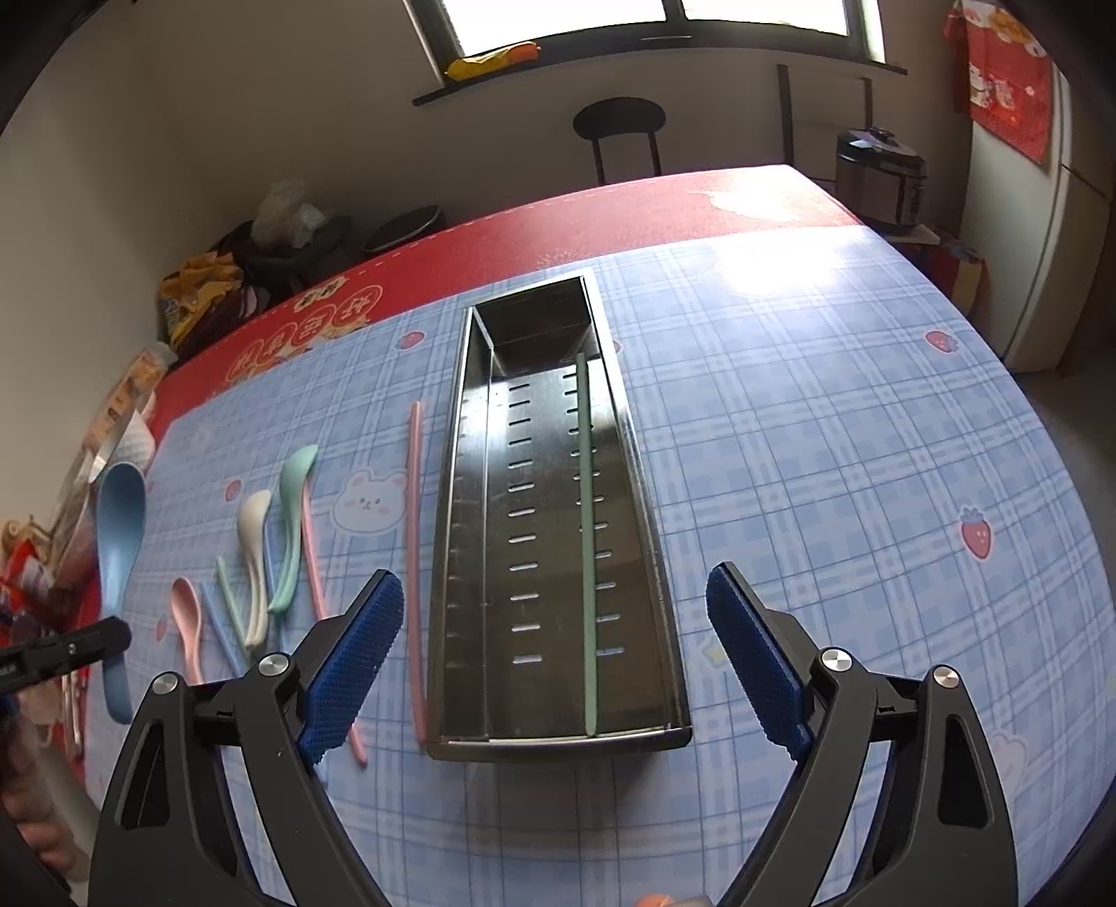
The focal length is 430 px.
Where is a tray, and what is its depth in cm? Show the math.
Pixel: (552, 638)
Edge pixels: (436, 530), (651, 508)
Apparent size = √((651 - 436)² + (530 - 508)²) = 216 px
Real size ≈ 9.4 cm
Distance = focal length · real size / apparent size = 430 · 9.4 / 216 = 18.7 cm
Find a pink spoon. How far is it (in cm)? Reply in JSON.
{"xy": [195, 621], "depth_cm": 23.4}
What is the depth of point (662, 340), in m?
0.280
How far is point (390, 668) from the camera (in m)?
0.196
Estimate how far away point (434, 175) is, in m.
1.008
